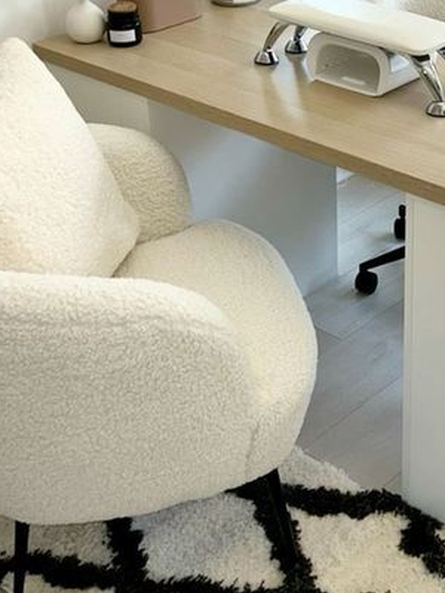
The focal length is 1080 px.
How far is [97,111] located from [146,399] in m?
1.02

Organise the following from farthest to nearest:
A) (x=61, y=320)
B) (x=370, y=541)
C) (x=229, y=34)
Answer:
1. (x=229, y=34)
2. (x=370, y=541)
3. (x=61, y=320)

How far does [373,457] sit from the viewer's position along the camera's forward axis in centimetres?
232

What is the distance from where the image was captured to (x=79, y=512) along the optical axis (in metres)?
1.81

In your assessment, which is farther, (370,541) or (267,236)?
(267,236)

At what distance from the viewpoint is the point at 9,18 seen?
250cm

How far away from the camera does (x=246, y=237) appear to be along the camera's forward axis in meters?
2.18

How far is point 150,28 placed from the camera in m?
2.55

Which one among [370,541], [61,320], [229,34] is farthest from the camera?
[229,34]

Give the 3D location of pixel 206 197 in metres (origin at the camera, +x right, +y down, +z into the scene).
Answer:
(-0.04, -0.23, 2.58)

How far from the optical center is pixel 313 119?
2.06 meters

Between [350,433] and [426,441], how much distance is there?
0.34 meters

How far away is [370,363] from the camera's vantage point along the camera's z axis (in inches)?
103

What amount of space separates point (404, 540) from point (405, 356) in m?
0.34

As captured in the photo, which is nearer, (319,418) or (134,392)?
(134,392)

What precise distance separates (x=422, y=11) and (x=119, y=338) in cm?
150

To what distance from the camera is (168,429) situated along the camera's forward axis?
5.60 ft

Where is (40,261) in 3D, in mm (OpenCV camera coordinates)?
(-292, -60, 1805)

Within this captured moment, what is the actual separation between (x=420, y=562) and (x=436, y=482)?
15 cm

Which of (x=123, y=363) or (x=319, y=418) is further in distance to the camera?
(x=319, y=418)

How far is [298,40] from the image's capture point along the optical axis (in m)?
2.37

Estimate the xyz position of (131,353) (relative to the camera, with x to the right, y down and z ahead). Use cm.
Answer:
(-13, 8, 161)

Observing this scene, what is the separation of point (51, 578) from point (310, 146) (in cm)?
91
